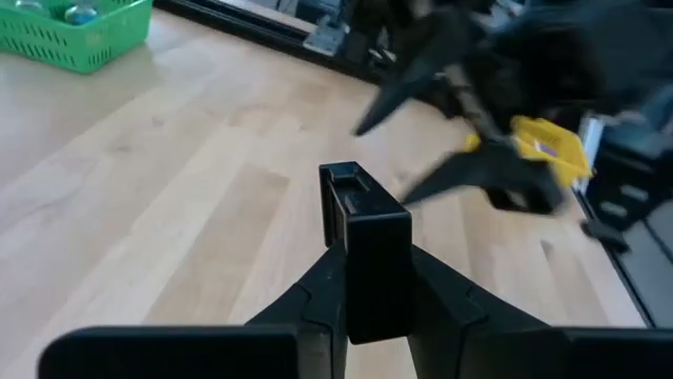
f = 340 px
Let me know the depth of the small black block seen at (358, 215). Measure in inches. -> Around 3.4 inches.
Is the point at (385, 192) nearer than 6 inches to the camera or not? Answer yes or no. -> Yes.
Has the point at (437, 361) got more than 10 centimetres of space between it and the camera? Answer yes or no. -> No.
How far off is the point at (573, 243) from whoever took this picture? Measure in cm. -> Around 39.0 centimetres.
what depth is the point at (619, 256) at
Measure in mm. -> Around 399 millimetres.
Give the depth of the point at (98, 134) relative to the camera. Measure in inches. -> Around 12.1 inches.
